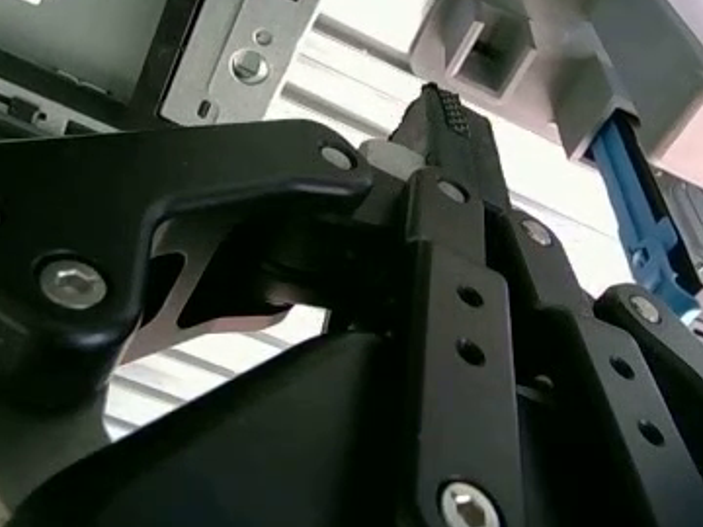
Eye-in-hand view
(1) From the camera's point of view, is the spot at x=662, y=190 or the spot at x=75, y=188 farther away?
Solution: The spot at x=662, y=190
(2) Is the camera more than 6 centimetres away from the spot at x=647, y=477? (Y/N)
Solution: Y
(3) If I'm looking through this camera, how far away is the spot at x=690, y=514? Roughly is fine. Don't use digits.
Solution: Eight centimetres
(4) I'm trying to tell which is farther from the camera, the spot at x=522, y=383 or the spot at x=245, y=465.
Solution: The spot at x=522, y=383
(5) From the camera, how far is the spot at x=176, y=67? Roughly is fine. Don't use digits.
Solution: Nineteen centimetres
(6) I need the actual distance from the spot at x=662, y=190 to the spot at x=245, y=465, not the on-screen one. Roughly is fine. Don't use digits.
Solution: Twenty-five centimetres
